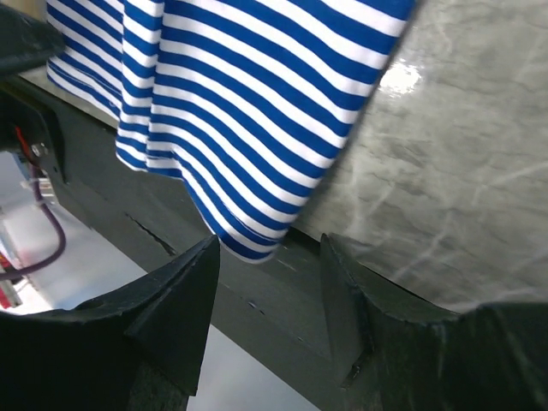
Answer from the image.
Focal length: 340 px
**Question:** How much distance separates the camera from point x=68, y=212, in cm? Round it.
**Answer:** About 35 cm

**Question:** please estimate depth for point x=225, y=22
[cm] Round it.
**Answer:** About 12 cm

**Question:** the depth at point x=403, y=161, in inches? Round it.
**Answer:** About 4 in

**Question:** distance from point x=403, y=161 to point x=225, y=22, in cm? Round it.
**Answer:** About 8 cm

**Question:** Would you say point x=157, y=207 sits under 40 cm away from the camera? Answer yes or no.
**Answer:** Yes

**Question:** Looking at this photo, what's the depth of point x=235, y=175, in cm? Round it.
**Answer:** About 14 cm

